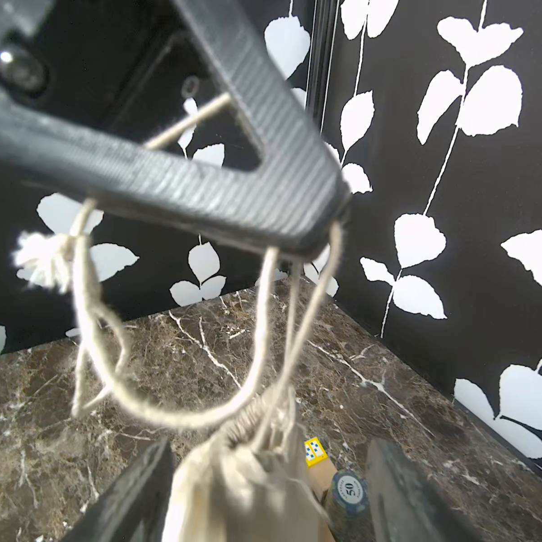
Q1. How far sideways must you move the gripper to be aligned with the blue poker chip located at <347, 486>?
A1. Right 8.4 centimeters.

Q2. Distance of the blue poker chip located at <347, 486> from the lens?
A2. 32.1 centimeters.

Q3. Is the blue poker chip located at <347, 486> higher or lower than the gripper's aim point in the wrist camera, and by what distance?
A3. Down 23.9 centimeters.

